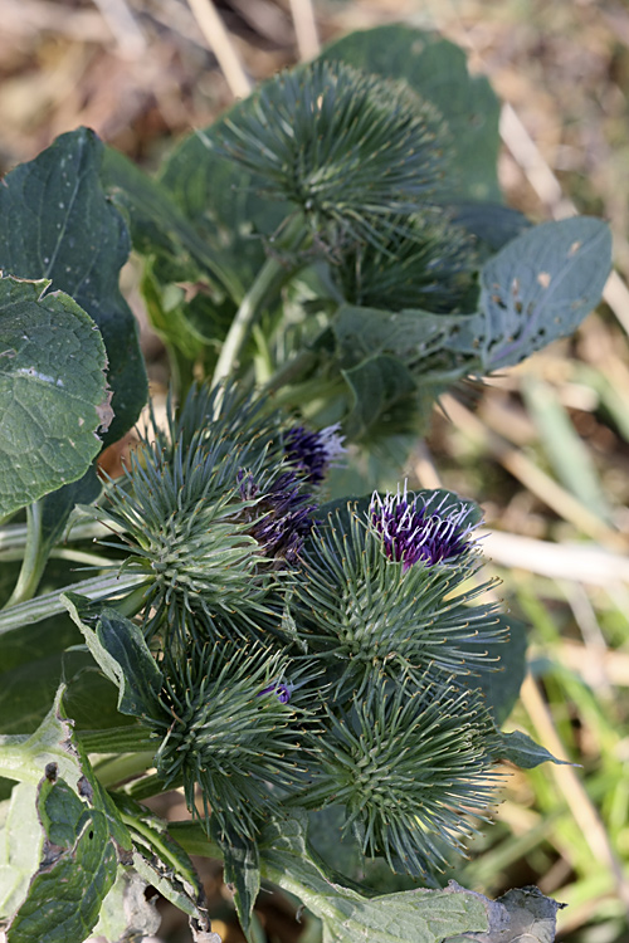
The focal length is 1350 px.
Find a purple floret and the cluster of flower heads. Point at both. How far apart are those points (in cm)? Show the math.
Purple floret: at (420, 528), depth ≈ 25.7 cm
Cluster of flower heads: at (308, 633), depth ≈ 25.8 cm
Gap across the image ≈ 2.9 cm
Depth gap = 25.8 - 25.7 = 0.1 cm
Distance = √(gap across the image² + depth gap²) = √(2.9² + 0.1²) = 2.9 cm
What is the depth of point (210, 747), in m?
0.244
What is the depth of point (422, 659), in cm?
25.8
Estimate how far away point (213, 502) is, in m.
0.258
